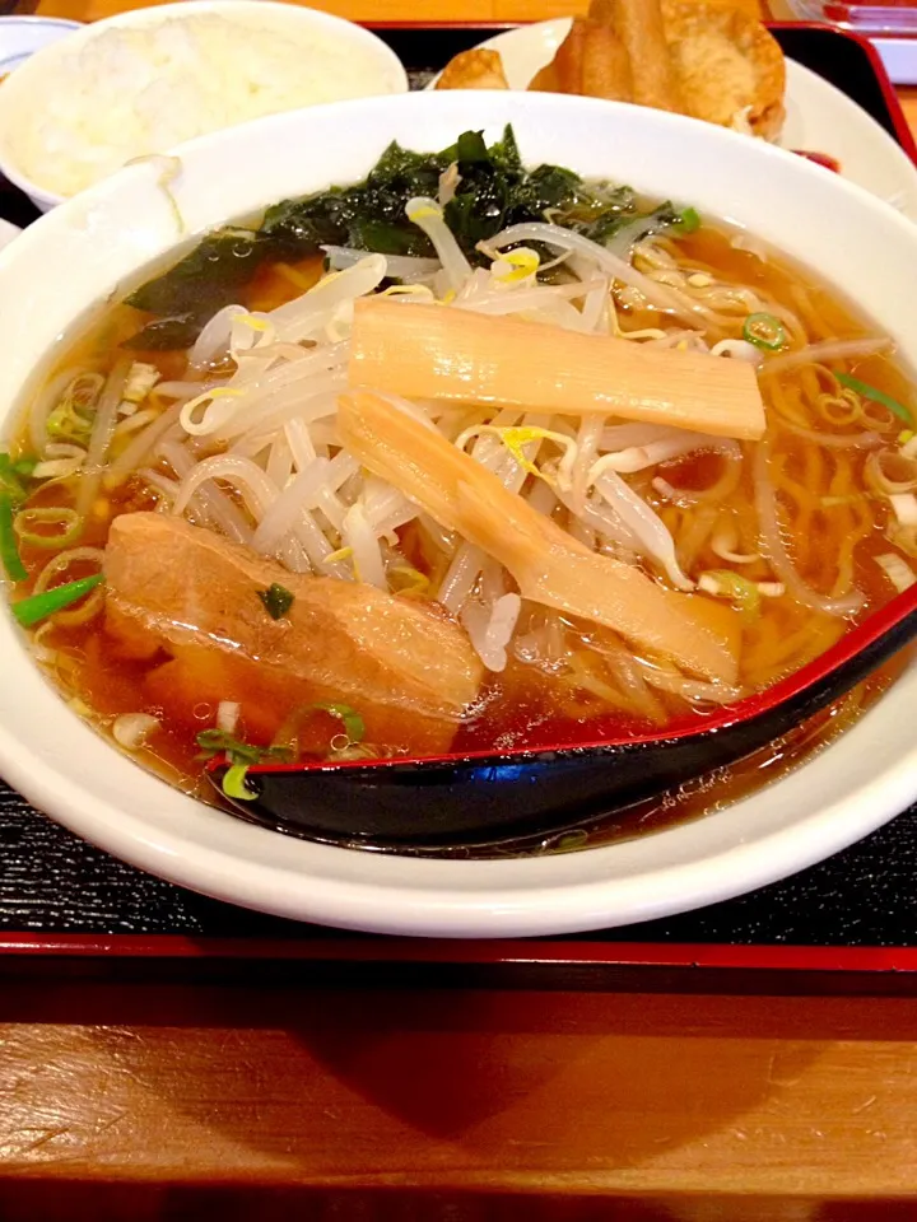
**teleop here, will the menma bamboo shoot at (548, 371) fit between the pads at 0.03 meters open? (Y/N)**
Y

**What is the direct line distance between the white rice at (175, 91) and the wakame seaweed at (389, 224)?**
10 centimeters

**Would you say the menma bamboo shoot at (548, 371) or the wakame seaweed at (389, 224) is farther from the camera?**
the wakame seaweed

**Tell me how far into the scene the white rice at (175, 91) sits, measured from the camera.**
38 centimeters

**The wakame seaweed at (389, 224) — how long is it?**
14 centimeters

